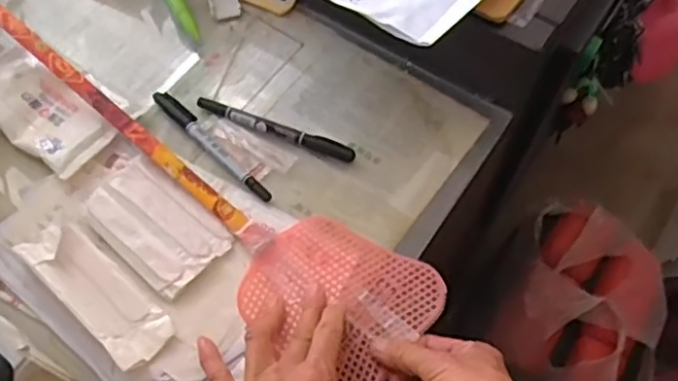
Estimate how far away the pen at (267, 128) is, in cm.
53.4
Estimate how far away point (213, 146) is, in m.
0.520
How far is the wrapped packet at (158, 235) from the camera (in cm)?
48.2
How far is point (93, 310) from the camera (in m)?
0.442
